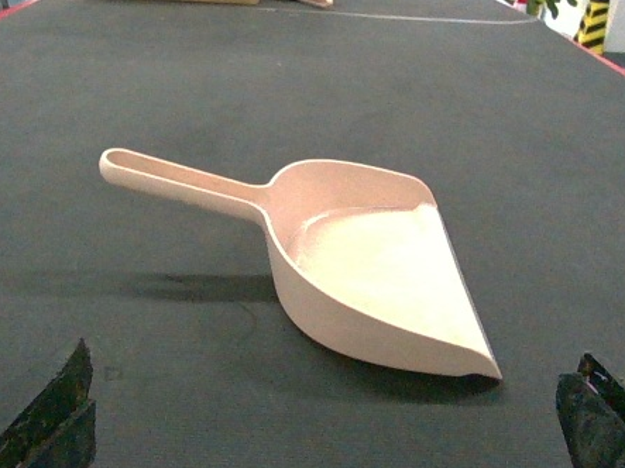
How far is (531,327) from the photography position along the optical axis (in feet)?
1.372

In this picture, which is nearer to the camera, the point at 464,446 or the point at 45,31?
the point at 464,446

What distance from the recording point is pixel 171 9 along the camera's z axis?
132.7 cm

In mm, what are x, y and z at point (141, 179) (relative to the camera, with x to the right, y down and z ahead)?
(-126, -41, 414)

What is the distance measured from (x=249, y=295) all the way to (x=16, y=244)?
0.206 meters

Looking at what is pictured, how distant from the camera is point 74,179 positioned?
0.571m

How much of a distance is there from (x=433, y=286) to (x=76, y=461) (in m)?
0.374

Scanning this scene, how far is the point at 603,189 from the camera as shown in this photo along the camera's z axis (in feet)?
2.056

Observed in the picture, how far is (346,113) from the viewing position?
792 mm

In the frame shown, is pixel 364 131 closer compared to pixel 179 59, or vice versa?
pixel 364 131

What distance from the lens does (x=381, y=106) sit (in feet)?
2.699

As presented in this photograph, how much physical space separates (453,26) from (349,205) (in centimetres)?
95.1

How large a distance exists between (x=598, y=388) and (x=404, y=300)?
1.089ft

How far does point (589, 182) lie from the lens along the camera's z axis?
64.0 centimetres

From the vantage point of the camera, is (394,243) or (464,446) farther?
(394,243)

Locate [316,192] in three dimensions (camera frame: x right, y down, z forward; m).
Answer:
(0.003, -0.039, 0.518)

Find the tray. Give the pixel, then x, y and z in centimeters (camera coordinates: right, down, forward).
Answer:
[373, 274], at (4.8, 3.1, 45.2)

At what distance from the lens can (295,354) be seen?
0.377 meters
